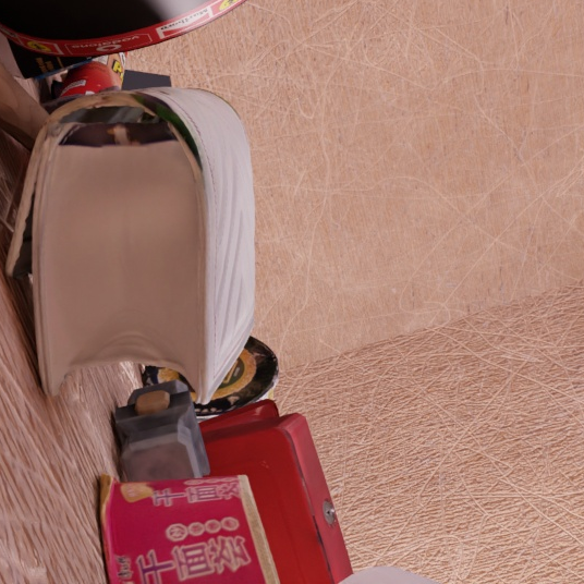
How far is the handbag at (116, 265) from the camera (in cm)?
51.3
